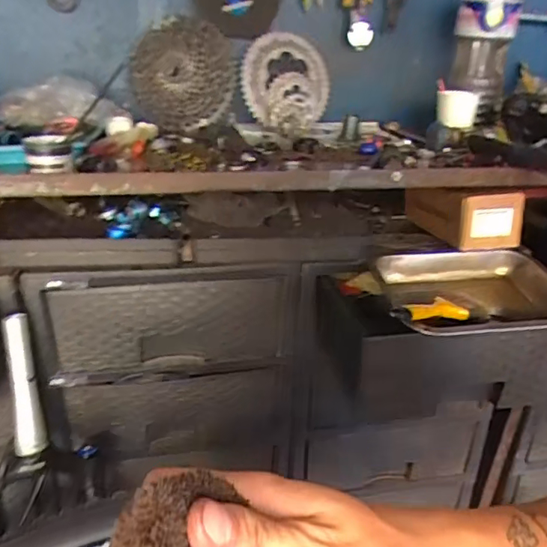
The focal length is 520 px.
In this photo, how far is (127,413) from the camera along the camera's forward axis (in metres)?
0.762

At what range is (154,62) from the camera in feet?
2.792

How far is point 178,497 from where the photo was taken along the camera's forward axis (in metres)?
0.194

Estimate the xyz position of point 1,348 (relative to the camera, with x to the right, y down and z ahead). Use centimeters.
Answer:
(-33.4, 9.2, 63.5)

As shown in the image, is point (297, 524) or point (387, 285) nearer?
point (297, 524)

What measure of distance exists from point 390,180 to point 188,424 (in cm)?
46.8

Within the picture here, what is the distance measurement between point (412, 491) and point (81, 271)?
2.373 feet

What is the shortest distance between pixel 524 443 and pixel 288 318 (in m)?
0.569

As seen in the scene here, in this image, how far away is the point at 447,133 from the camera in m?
0.815

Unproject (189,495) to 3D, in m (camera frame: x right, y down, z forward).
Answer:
(-0.032, 0.085, 0.199)

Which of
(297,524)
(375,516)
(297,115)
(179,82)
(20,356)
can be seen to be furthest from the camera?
(297,115)

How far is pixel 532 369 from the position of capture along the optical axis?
0.657 m

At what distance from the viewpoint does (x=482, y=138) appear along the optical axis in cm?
82.5

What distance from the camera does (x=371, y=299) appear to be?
0.814m

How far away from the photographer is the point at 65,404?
0.733m

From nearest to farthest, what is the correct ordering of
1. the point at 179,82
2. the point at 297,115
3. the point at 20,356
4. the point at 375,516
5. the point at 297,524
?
the point at 297,524 → the point at 375,516 → the point at 20,356 → the point at 179,82 → the point at 297,115

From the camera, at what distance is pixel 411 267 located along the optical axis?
762 mm

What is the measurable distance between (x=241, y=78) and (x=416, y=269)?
17.21 inches

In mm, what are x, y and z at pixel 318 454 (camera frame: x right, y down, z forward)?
(79, 314, 895)

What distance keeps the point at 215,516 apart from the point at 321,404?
680 mm

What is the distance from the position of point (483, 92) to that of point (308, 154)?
40.5 centimetres

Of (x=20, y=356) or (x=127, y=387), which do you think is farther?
(x=127, y=387)

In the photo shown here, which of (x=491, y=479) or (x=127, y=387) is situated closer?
(x=127, y=387)
